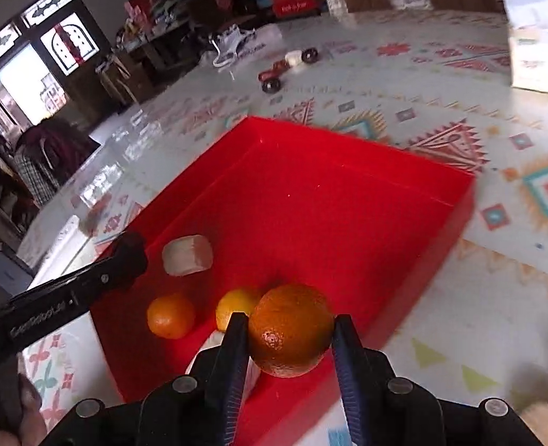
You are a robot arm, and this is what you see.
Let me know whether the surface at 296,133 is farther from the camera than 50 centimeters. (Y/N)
N.

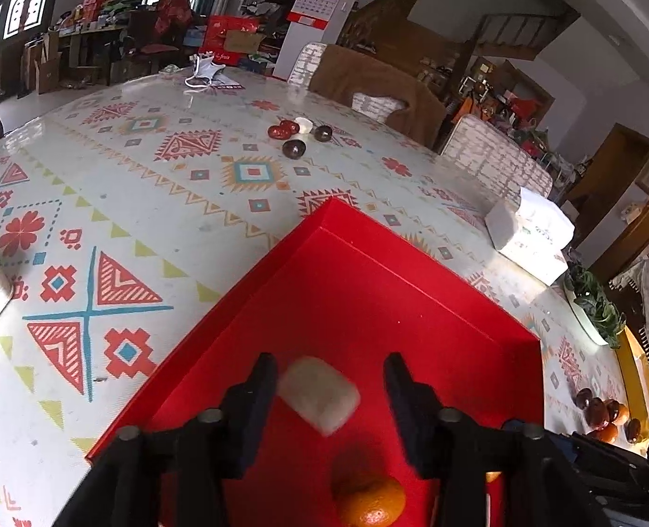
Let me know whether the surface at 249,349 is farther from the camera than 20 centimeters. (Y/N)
N.

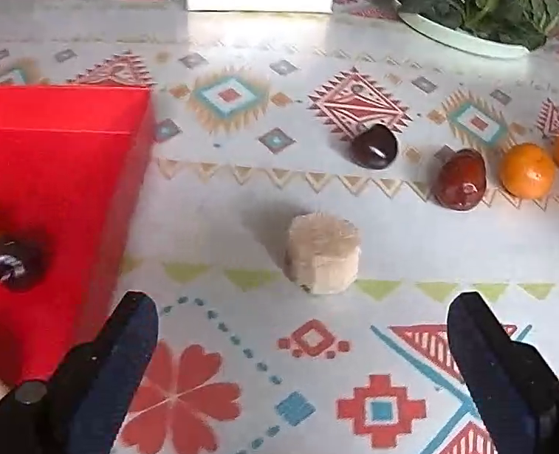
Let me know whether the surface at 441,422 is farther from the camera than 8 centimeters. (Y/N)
Y.

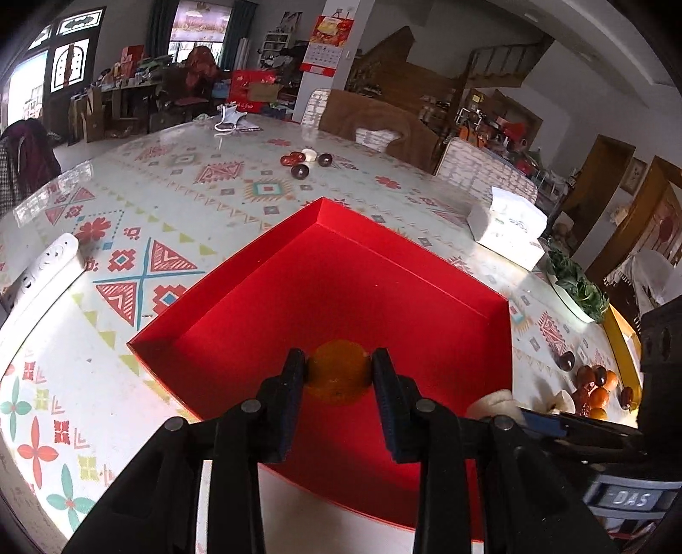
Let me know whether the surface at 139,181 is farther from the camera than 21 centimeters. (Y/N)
Y.

